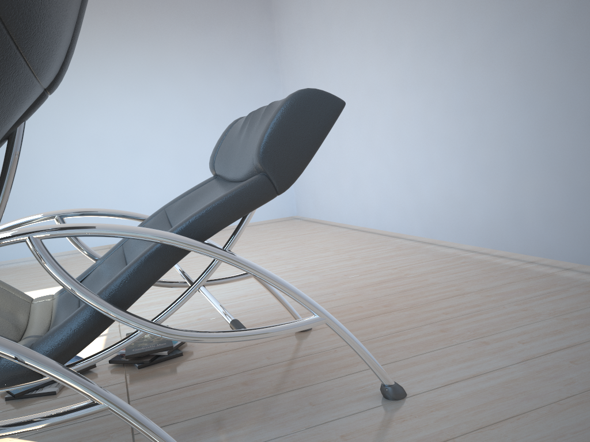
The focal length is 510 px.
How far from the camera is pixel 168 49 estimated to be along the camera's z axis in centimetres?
592

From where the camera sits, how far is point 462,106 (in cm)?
337

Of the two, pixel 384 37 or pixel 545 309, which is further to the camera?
pixel 384 37

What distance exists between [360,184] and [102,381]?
3341 mm

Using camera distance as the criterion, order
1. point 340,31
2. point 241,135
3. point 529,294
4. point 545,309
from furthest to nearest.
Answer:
point 340,31, point 529,294, point 545,309, point 241,135

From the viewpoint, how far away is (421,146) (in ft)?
12.7

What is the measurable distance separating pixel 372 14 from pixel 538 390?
3498 mm

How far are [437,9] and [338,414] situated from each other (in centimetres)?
292

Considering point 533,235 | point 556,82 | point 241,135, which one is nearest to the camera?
point 241,135

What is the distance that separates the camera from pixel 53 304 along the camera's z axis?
177 cm

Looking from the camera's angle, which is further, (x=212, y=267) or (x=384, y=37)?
(x=384, y=37)

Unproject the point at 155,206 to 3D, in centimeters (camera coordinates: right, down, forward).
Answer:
(-163, -17, 599)

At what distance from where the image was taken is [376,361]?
154 centimetres

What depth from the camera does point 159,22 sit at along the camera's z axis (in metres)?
5.86

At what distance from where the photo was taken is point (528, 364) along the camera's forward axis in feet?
5.55

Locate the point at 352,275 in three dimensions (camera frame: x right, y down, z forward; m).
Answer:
(0.36, 0.34, 3.20)

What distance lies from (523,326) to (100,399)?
163 cm

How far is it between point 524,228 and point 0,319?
2.70m

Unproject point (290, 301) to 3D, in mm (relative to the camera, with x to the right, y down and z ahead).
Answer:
(-26, 438, 2764)

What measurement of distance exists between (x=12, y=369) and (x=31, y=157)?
4.90m

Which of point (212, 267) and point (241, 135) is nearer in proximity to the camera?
point (212, 267)

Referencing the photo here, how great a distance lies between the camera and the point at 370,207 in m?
4.75

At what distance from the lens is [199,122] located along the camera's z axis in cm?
610
